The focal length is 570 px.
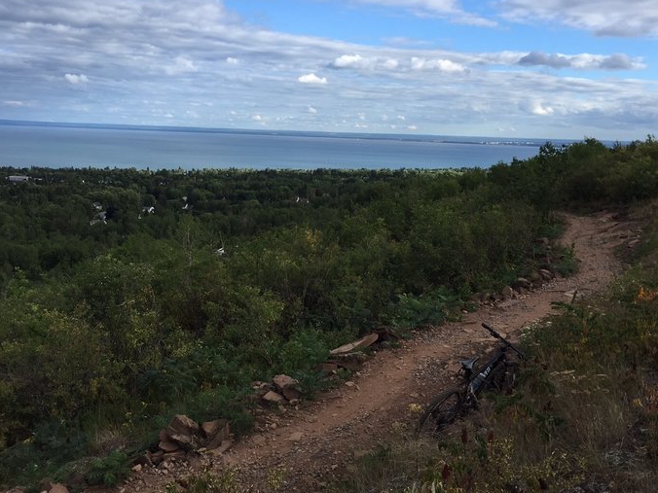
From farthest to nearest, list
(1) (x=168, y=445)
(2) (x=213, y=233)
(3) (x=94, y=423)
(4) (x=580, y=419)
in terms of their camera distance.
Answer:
(2) (x=213, y=233) > (3) (x=94, y=423) > (1) (x=168, y=445) > (4) (x=580, y=419)

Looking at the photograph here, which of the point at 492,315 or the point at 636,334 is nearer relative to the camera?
the point at 636,334

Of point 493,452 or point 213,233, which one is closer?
point 493,452

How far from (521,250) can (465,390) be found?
22.1 feet

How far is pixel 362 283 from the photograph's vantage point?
9126 mm

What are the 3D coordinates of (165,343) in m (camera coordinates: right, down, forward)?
(-2.21, 1.32, 7.62)

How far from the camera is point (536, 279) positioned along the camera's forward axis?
10136 millimetres

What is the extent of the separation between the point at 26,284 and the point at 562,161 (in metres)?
14.5

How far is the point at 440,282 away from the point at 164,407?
18.1 feet

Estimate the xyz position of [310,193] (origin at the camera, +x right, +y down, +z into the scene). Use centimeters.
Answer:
(-145, -426, 4506)

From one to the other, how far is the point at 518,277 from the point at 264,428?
20.2 ft

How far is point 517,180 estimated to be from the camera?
16.8m

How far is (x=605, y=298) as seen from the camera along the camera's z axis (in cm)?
779

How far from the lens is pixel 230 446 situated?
5.10 metres

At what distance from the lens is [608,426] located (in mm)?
3968

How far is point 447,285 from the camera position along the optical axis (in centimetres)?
986

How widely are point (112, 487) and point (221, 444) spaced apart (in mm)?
974

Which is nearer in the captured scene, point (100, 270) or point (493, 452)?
point (493, 452)

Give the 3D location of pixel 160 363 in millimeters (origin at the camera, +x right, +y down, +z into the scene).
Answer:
(-2139, 1478, 7134)

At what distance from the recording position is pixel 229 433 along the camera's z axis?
17.2 feet

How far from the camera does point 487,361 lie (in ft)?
19.4

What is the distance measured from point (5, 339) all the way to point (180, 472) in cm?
440

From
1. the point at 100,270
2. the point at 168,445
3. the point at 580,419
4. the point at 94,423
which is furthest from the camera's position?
the point at 100,270
